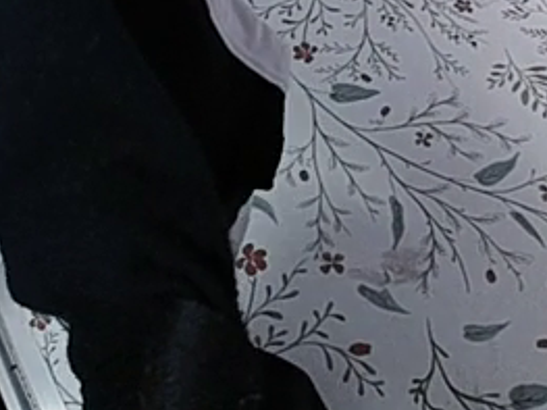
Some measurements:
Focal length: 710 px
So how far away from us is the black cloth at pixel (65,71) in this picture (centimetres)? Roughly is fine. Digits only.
12

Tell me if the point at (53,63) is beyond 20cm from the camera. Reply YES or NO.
NO.

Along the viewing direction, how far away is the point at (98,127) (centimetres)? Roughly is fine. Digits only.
12

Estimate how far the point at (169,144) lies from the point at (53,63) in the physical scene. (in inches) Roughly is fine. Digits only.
1

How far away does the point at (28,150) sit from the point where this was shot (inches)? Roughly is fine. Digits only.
5

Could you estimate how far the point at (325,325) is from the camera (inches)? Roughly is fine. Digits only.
15

